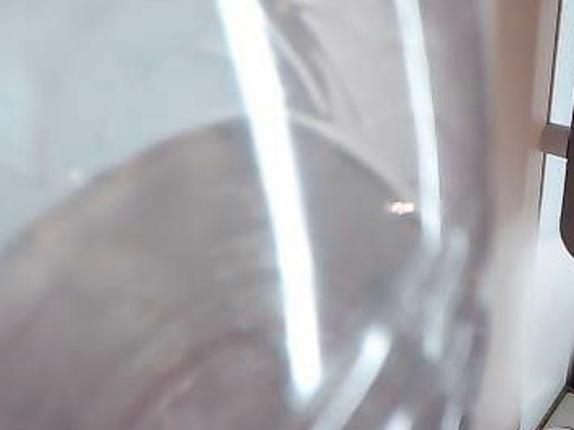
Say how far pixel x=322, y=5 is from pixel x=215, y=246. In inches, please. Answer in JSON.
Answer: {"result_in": 4.2}
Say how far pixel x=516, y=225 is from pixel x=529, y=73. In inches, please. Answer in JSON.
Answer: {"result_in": 4.9}
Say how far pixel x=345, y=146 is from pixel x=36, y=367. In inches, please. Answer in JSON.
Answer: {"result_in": 6.6}
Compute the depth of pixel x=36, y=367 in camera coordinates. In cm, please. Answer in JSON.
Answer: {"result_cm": 23.1}
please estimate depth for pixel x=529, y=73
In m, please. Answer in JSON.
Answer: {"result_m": 0.488}
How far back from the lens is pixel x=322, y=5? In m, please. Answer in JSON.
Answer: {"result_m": 0.294}
